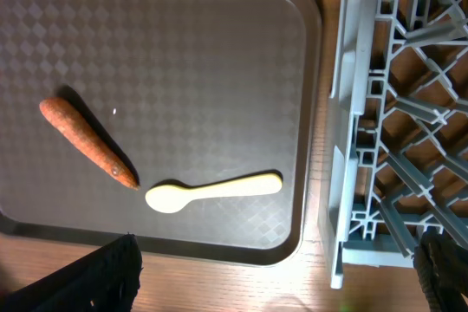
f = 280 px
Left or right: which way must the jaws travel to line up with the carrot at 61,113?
left
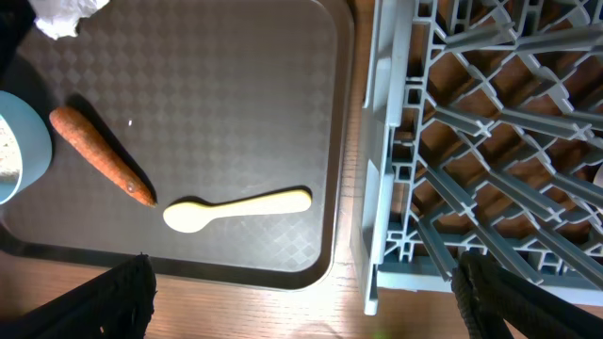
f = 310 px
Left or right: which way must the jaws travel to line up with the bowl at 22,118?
left
